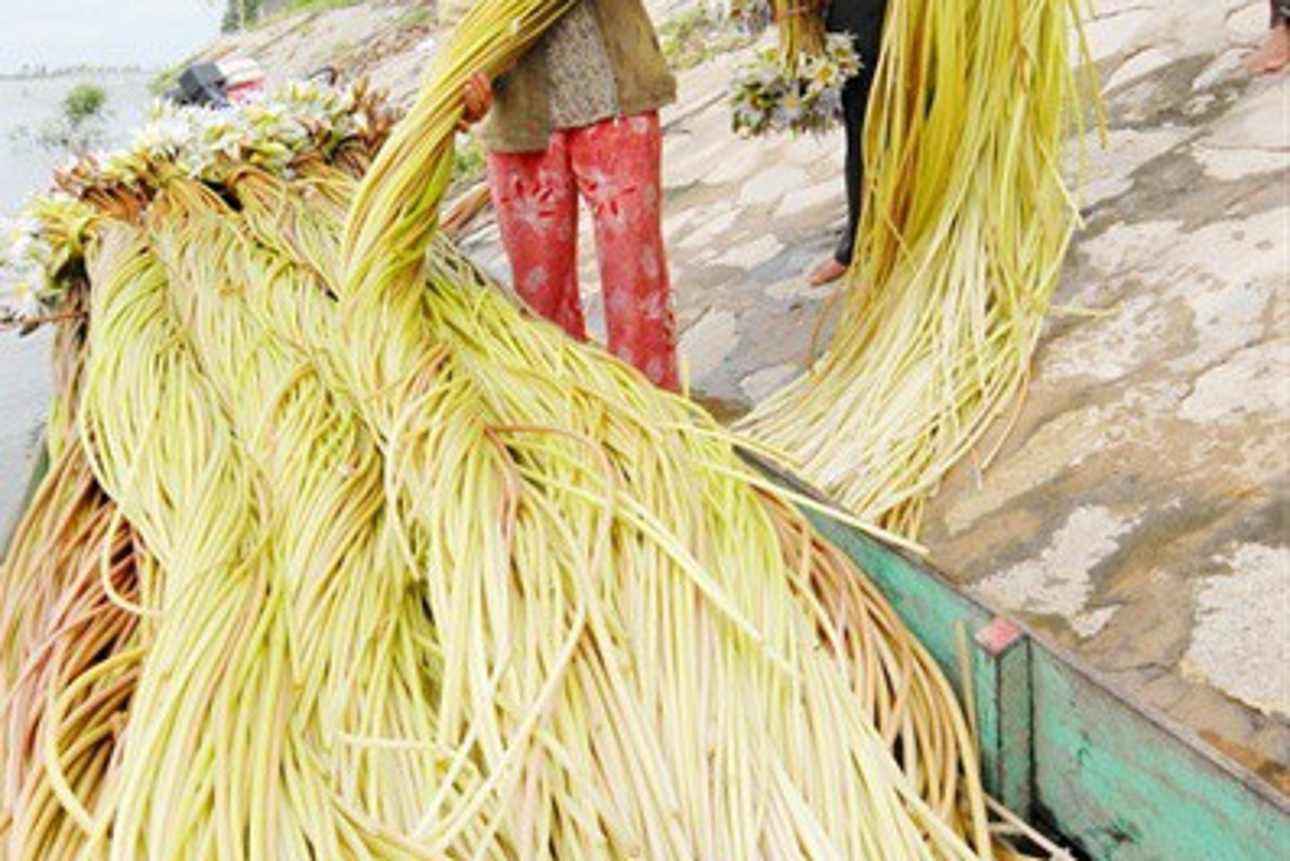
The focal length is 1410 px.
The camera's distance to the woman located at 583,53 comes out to 2.57 metres.
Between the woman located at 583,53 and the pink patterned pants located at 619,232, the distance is 0.34 metres.
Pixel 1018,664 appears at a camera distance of 1.55 metres.
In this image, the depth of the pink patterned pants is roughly 2.66 metres.
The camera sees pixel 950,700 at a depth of 1.65 metres.
